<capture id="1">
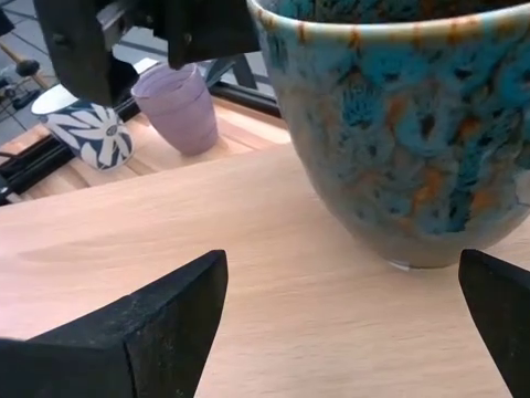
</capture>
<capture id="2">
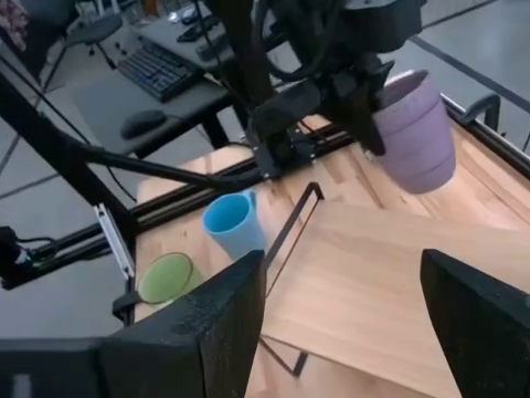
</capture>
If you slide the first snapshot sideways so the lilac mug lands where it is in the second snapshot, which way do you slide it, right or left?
Right
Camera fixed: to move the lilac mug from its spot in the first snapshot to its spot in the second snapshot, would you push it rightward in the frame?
Yes
